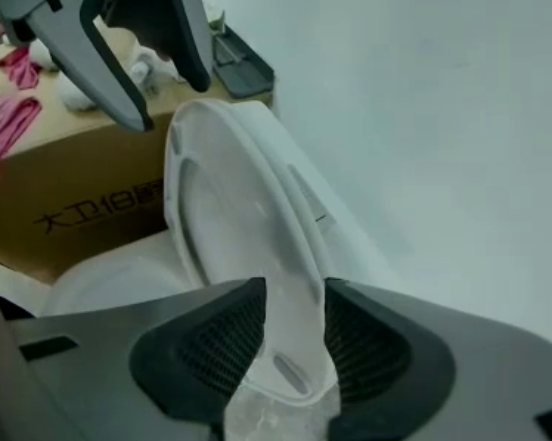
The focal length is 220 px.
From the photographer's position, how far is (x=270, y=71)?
16.31 inches

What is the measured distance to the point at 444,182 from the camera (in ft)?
0.78

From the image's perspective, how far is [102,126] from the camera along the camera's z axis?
322 mm

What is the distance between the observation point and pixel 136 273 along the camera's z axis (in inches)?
21.03

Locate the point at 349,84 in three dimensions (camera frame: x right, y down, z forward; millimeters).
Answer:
(113, -206, 289)

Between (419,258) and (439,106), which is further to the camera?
(419,258)

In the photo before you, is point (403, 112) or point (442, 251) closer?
point (403, 112)

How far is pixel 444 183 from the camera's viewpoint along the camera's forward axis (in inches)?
9.41

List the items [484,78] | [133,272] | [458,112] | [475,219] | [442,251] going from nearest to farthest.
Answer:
1. [484,78]
2. [458,112]
3. [475,219]
4. [442,251]
5. [133,272]

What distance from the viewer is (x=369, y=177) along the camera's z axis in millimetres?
339

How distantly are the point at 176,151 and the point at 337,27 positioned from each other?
0.30 meters

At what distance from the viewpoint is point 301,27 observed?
30.3 centimetres

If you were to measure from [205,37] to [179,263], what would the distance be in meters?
0.51

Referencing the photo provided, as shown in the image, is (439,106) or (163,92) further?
(163,92)

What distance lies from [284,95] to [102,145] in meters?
0.38

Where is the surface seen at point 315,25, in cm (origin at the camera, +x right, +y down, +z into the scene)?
(6.2, -32.4, 28.0)

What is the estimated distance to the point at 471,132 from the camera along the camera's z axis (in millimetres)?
183

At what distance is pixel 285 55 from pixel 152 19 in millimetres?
337

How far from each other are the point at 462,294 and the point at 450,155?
21.6cm

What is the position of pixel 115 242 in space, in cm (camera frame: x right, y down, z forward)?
(-48.6, 8.8, 62.8)

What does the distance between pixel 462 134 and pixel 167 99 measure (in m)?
0.50

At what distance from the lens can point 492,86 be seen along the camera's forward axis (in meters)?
0.14

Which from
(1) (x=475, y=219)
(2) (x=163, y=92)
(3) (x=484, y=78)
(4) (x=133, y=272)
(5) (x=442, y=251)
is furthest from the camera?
(4) (x=133, y=272)
